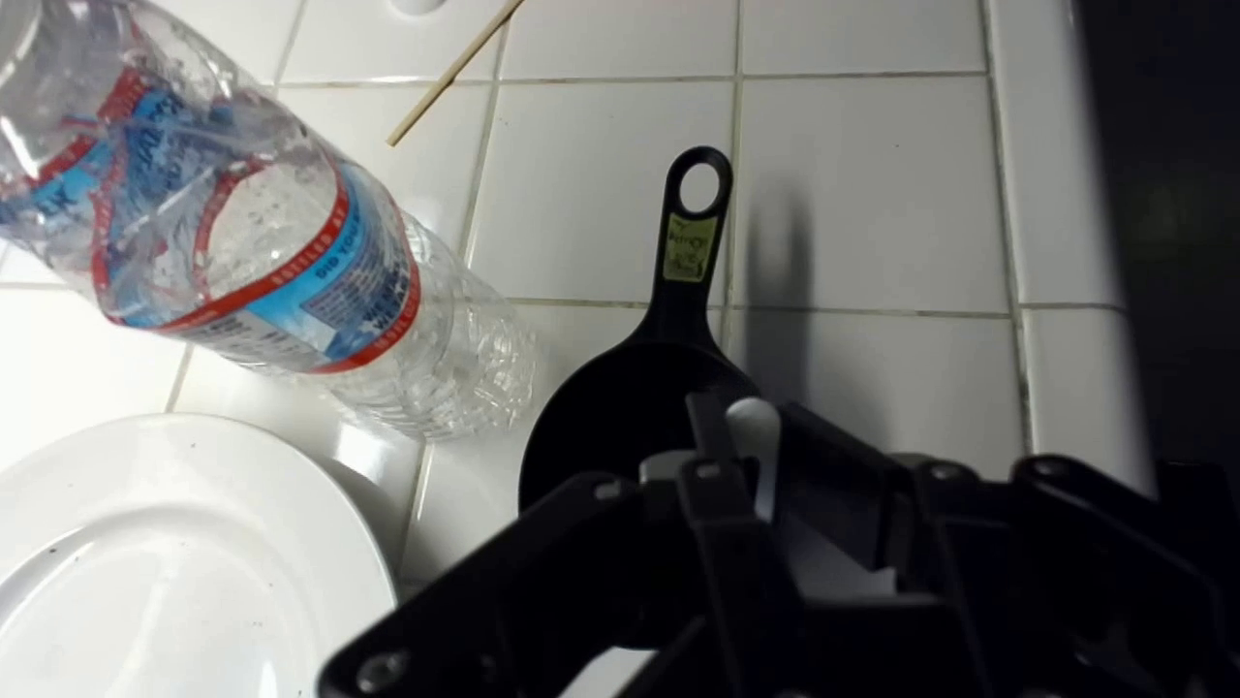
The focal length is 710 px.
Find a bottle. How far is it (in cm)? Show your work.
Position in the image: (238, 245)
Edges: (163, 333), (315, 135)
Span in the image = √((315 - 163)² + (333 - 135)²) = 250 px
Actual span ≈ 5.1 cm
Depth = focal length × actual span / span in the image = 710 × 5.1 / 250 = 14.5 cm
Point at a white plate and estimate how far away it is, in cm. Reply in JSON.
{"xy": [196, 578], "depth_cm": 25.7}
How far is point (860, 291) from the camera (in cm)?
27.0
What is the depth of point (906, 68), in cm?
30.4
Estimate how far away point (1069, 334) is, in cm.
25.2
